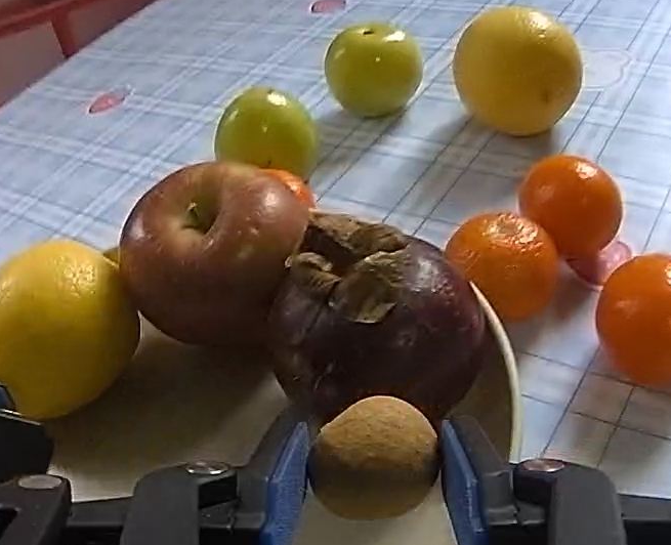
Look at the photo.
Along the viewing direction, how far away is the spot at pixel 618,64?
[1] 36.5 cm
[2] 63.2 cm
1
Camera-to-spot at pixel 17,78 range?
[1] 184.1 cm
[2] 91.8 cm
2
What's the depth to the spot at pixel 240,324?
[1] 5.6 cm
[2] 11.5 cm
[3] 23.6 cm
3
Estimate how far from the lens the spot at pixel 475,390 is.
[1] 44.3 cm
[2] 20.4 cm
[3] 96.0 cm
2
The spot at pixel 82,256: less than 10 cm from camera?
[1] No
[2] Yes
1
